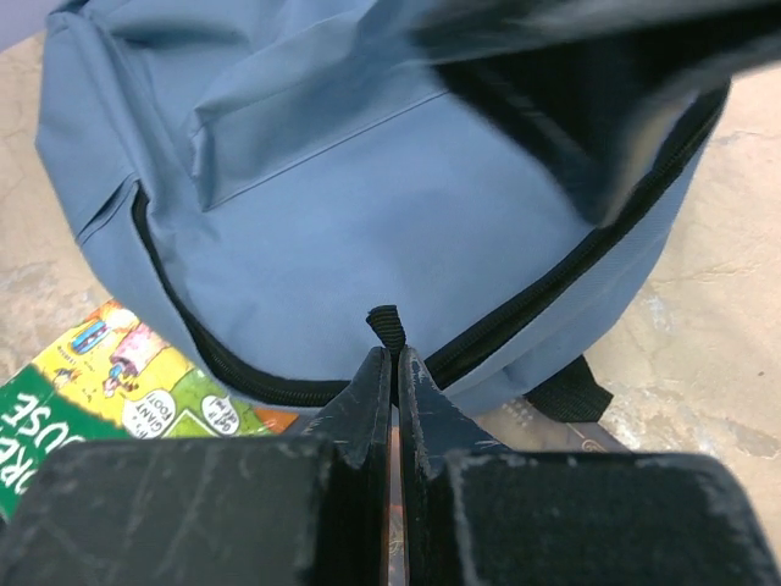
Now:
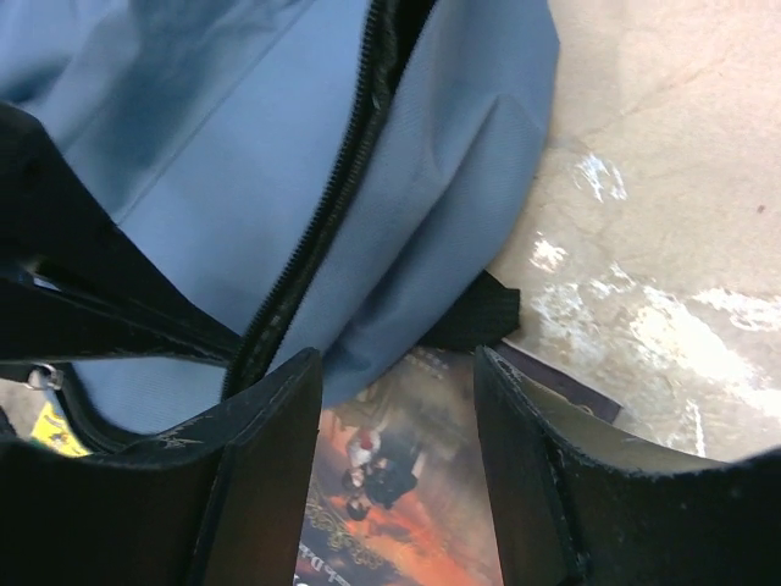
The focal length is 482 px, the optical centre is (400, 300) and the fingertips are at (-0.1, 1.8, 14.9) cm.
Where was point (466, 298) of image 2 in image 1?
[569, 377]
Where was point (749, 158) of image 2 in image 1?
[758, 337]
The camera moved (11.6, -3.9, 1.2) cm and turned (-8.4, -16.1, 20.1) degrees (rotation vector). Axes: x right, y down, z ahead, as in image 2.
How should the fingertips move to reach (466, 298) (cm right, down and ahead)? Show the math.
In image 1: (569, 377)
Lens distortion: small
With the camera's turn undone = (569, 377) rotated by (8.4, 16.1, -20.1) degrees = (746, 215)
Disparity in x = 746 - 466 = 280 px
Pixels from centre = 746 - 400 = 346 px
Depth = (focal length * move right - pixels from centre * move ahead) / disparity = (482 * 11.6 - 346 * 1.2) / 280 = (5591.2 - 415.2) / 280 = 5176 / 280 = 18.5 cm
Right of the camera = (x - centre x) * depth / focal length = (466 - 400) * 18.5 / 482 = 2.5 cm
Down from the camera = (y - centre y) * depth / focal length = (298 - 300) * 18.5 / 482 = -0.1 cm
From the fingertips = (right, down, depth) - fingertips = (2.5, -0.1, 18.5) - (-0.1, 1.8, 14.9) = (2.6, -1.9, 3.6) cm
Between the fingers? no
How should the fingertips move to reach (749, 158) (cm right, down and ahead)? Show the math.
In image 1: (758, 337)
Lens distortion: small
With the camera's turn undone = (758, 337) rotated by (8.4, 16.1, -20.1) degrees = (1015, 69)
Disparity in x = 1015 - 749 = 266 px
Pixels from centre = 1015 - 400 = 615 px
Depth = (focal length * move right - pixels from centre * move ahead) / disparity = (482 * 11.6 - 615 * 1.2) / 266 = (5591.2 - 738) / 266 = 4853.2 / 266 = 18.2 cm
Right of the camera ≈ 13.4 cm
Down from the camera ≈ -5.5 cm
From the fingertips = (right, down, depth) - fingertips = (13.4, -5.5, 18.2) - (-0.1, 1.8, 14.9) = (13.5, -7.3, 3.3) cm
Between the fingers? no
